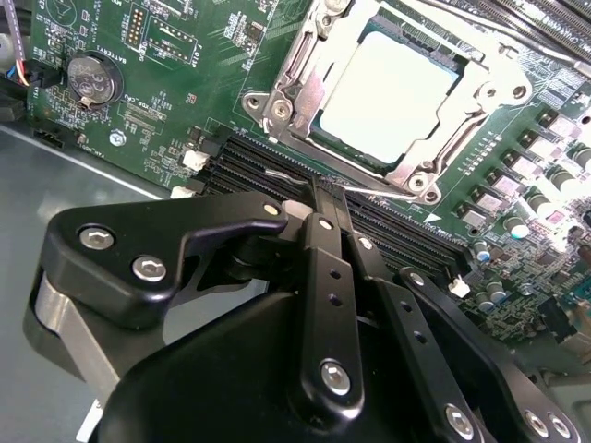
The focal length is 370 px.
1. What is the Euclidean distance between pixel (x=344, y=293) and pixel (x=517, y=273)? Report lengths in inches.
About 6.0 in
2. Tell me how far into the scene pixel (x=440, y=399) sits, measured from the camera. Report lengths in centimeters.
About 7.0 cm
